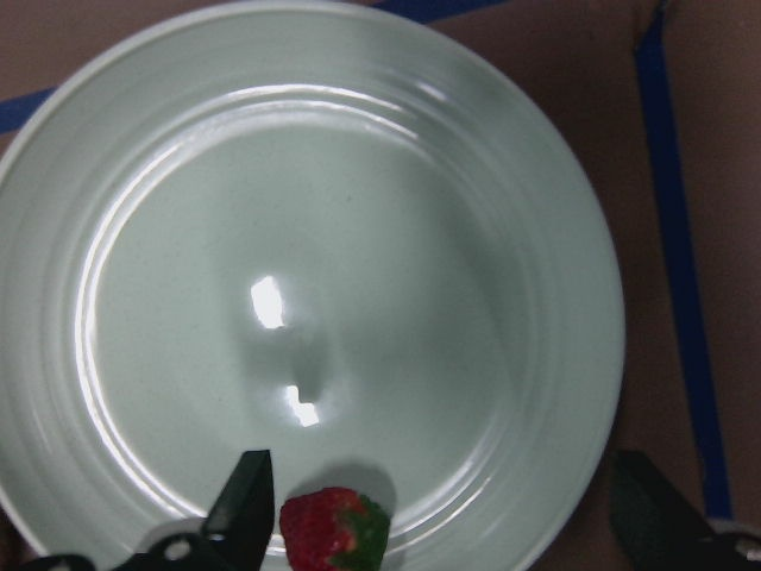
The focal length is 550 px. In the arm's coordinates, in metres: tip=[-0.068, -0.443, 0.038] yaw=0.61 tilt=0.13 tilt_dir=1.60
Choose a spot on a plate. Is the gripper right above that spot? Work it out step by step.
Plate: at (297, 232)
Where the gripper would land: (414, 453)
Error right in the image ≈ -0.037 m
Error up in the image ≈ 0.076 m
Image right, in the arm's axes = (cos(yaw), sin(yaw)) = (cos(0.61), sin(0.61)) = (0.820, 0.573)
Image up, in the arm's axes = (-sin(yaw), cos(yaw)) = (-0.573, 0.820)
Move = error right × image right + error up × image up = -0.037 × (0.820, 0.573) + 0.076 × (-0.573, 0.820) = (-0.074, 0.041) m
Target = tip + move = (-0.068, -0.443) + (-0.074, 0.041) = (-0.142, -0.402) m
Distance to move = √((-0.074)² + 0.041²) = 0.085 m
Lined up (within 0.02 m)? 0.085 ≥ 0.02, so no
